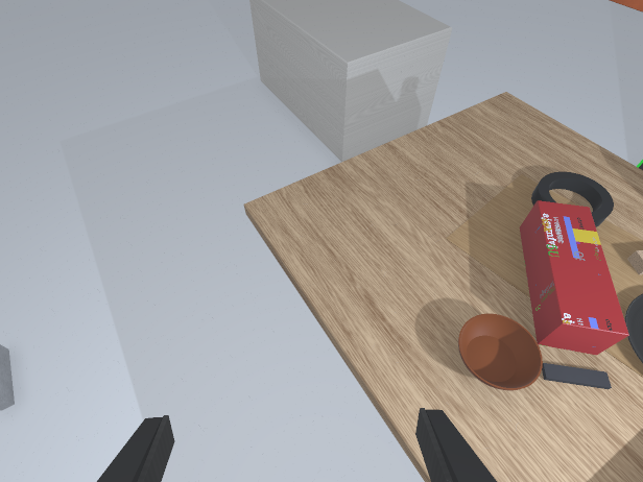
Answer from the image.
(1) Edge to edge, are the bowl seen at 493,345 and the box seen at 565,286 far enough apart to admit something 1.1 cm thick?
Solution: yep
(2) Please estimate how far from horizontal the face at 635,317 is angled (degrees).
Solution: 17
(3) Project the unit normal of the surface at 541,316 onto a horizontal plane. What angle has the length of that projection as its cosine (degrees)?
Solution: 0
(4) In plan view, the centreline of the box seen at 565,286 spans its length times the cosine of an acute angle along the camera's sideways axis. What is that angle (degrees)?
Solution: 79
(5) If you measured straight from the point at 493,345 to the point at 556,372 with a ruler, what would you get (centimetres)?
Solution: 7.2
